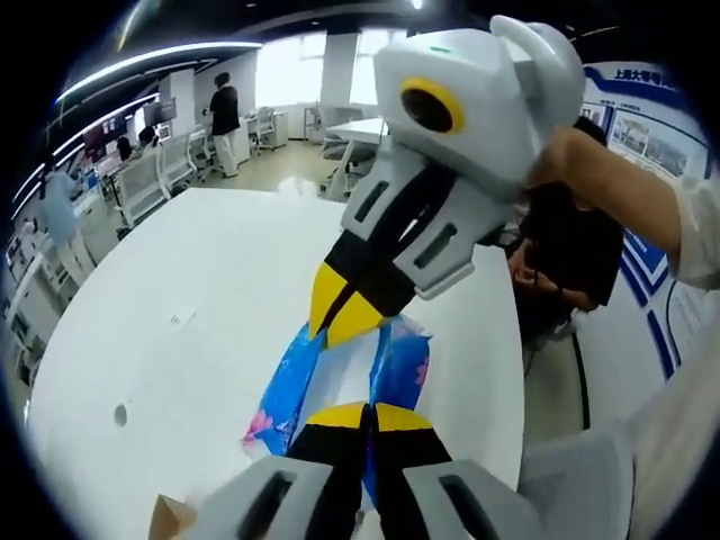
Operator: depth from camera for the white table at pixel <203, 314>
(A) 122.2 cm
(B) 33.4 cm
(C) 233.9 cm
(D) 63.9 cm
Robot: (B)
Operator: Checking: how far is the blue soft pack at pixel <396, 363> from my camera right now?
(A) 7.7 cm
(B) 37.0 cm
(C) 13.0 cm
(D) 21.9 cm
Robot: (C)
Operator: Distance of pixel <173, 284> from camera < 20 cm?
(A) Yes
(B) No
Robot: (B)
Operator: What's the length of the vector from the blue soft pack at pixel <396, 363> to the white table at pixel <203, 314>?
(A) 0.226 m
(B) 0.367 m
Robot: (B)
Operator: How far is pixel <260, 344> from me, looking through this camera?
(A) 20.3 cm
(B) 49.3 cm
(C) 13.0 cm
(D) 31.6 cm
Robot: (D)
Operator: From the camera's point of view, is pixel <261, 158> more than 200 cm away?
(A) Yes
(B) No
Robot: (A)
